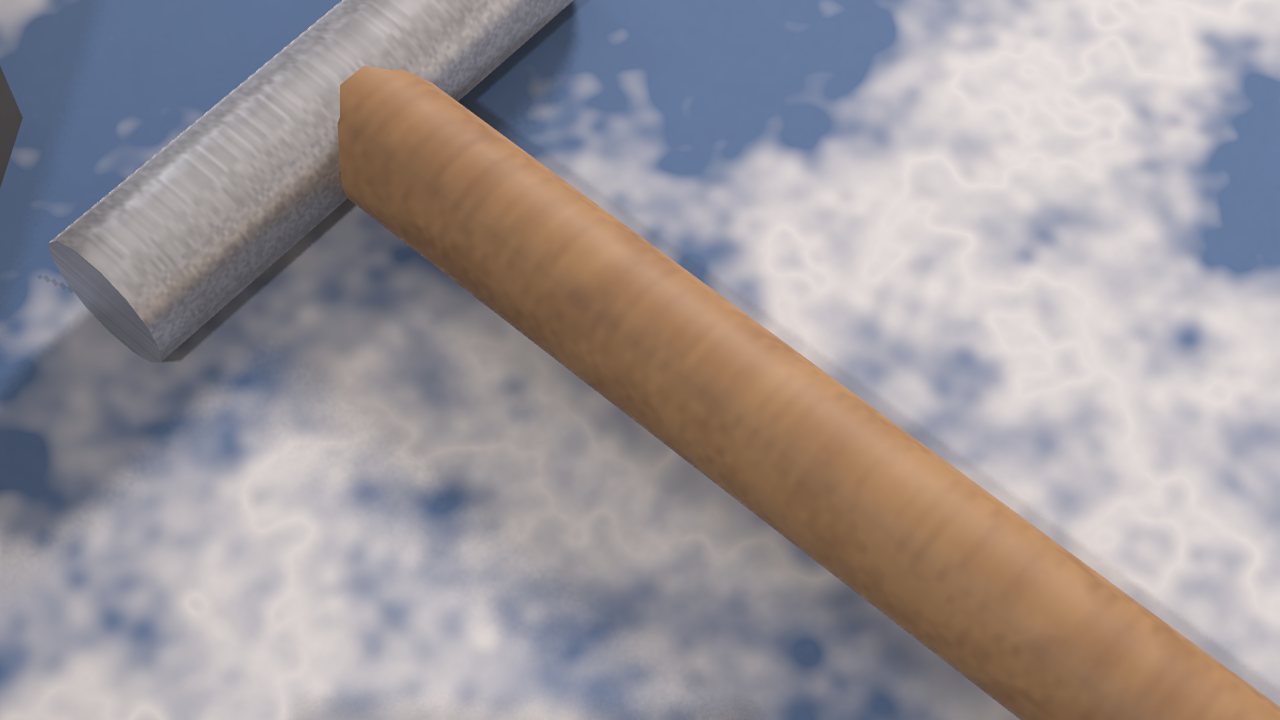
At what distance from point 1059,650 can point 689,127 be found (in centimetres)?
12.6

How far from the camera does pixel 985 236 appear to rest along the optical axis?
1.218 feet

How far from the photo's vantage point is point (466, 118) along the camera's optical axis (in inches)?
14.00

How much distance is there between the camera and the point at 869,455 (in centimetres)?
32.1

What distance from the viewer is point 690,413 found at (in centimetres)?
33.0

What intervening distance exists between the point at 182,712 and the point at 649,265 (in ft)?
0.336

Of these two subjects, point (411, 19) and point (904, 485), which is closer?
point (904, 485)

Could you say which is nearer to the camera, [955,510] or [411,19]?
[955,510]

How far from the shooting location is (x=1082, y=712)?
305 mm

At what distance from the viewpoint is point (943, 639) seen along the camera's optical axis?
1.037 feet

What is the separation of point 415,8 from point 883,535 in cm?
12.5

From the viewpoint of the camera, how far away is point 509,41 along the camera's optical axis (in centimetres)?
37.6

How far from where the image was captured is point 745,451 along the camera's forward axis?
0.326m

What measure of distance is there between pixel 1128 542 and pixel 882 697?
0.050 m

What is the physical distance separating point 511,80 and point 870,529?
0.121m

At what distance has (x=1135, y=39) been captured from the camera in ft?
1.290

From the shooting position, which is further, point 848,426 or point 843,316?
point 843,316

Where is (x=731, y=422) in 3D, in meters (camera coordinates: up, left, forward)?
(-0.010, -0.014, 0.327)

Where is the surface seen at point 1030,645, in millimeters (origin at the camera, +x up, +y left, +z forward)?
(-42, -58, 308)

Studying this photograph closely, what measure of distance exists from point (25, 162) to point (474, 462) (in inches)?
4.09

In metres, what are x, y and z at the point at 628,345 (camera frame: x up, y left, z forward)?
(0.002, 0.002, 0.334)
